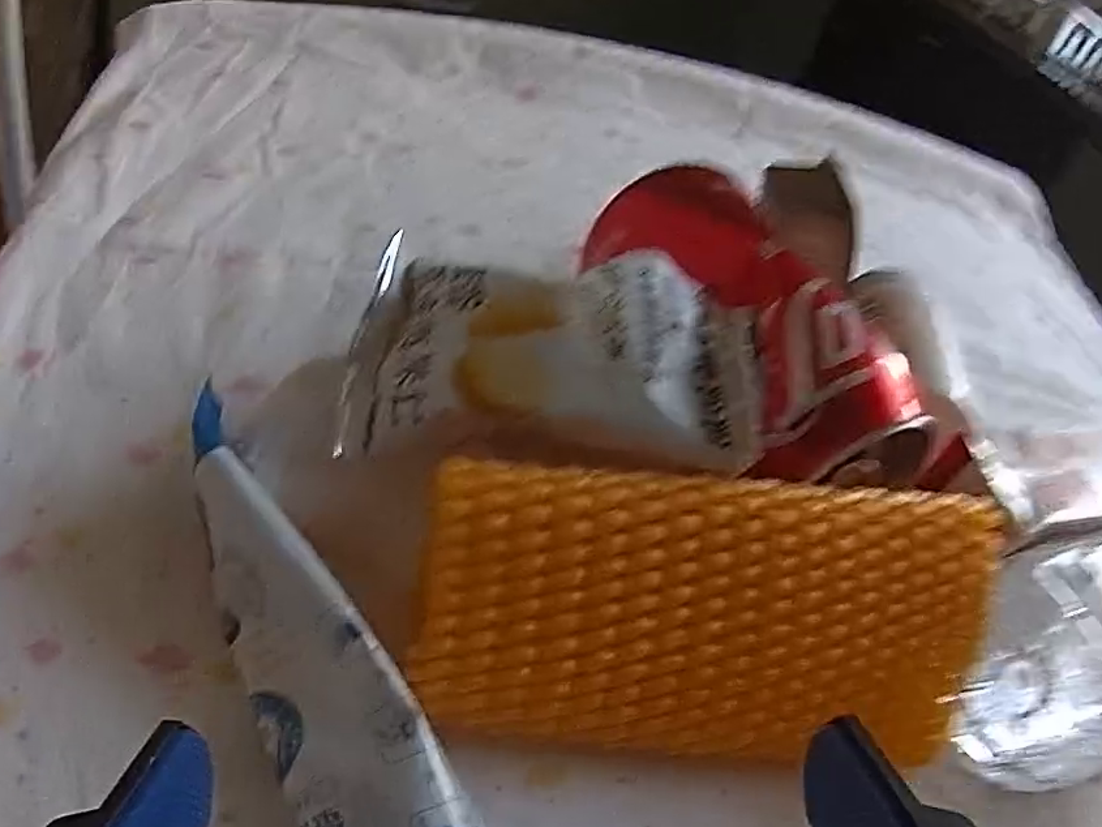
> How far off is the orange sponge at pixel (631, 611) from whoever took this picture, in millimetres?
159 mm
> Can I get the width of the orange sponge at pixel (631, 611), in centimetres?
6.0 cm
